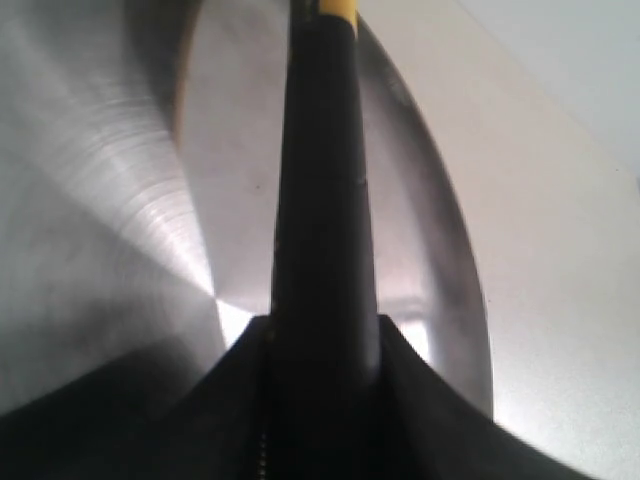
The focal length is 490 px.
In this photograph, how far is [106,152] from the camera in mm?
123

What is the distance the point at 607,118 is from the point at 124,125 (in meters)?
0.518

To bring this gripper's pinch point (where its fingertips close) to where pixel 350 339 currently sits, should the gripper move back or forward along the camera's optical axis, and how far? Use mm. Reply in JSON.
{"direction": "back", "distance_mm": 31}

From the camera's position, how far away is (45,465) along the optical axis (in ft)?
0.319

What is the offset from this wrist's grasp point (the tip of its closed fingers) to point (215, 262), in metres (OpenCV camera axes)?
(-0.031, -0.019, 0.019)

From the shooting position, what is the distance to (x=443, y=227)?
22.5cm

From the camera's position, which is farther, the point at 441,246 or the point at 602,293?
the point at 602,293

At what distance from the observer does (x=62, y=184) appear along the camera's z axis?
11.4cm

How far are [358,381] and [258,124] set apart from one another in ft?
0.333

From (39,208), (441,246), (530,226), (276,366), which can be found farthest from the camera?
(530,226)

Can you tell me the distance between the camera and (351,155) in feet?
0.363

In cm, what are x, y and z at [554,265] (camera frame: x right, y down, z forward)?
(16.6, 3.3, 35.0)

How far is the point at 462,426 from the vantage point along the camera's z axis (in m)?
0.072

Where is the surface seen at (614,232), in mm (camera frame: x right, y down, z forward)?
(300, 15, 504)

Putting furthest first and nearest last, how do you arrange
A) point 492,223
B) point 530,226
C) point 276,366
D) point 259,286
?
point 530,226, point 492,223, point 259,286, point 276,366

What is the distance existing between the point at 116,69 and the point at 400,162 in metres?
0.123

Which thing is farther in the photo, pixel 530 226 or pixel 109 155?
pixel 530 226

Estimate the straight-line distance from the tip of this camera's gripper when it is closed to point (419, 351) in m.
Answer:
0.085

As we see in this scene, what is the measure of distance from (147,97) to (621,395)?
0.415 metres

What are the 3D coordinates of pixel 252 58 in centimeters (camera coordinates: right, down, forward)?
(-2.3, -5.5, 16.9)

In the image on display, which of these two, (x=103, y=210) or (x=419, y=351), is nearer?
(x=103, y=210)

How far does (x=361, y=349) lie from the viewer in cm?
8.9

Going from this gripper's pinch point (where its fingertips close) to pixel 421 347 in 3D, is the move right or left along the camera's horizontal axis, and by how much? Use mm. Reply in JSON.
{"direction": "right", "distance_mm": 39}

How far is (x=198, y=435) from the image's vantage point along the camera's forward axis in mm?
68

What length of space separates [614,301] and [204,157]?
0.427 meters

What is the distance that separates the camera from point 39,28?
0.391ft
